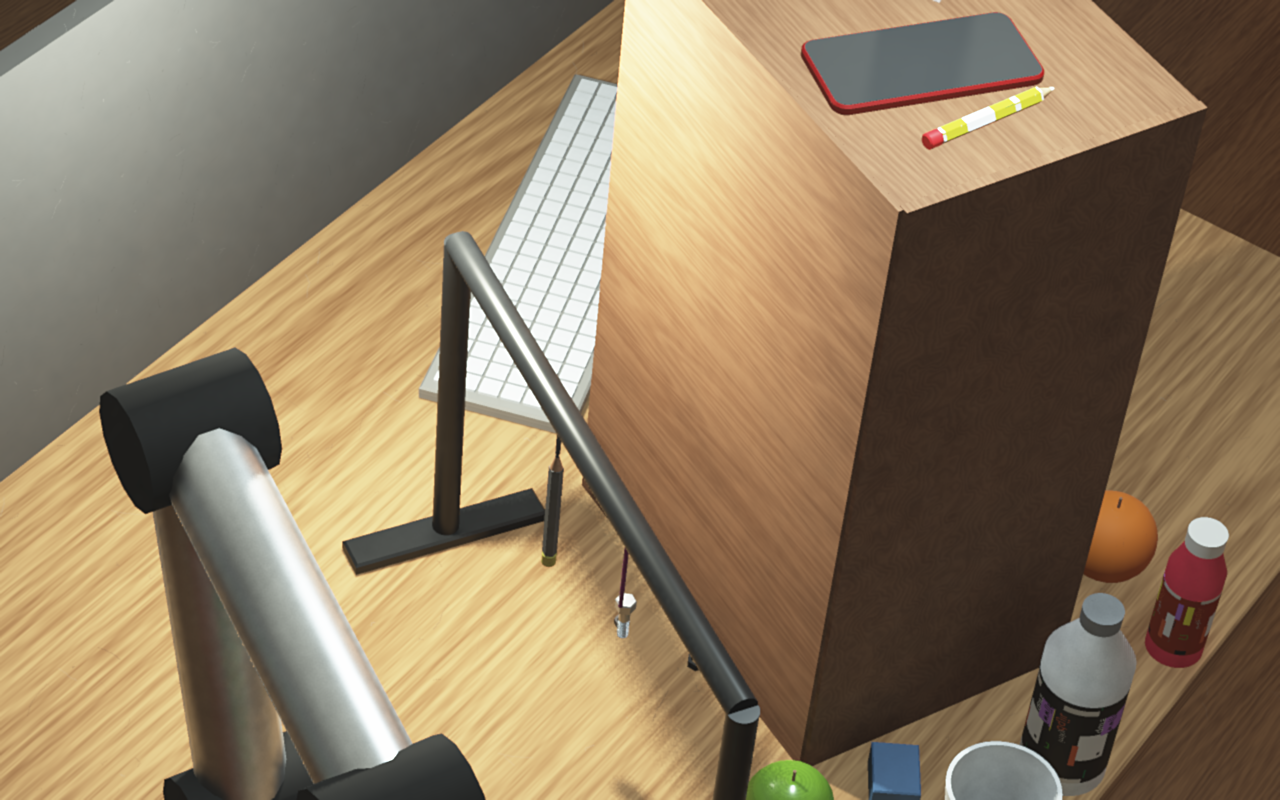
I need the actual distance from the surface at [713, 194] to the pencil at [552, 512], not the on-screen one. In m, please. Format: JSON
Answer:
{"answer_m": 0.25}
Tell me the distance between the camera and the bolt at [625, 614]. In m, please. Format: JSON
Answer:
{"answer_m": 2.05}
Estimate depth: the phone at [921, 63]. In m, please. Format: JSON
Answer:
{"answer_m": 1.96}
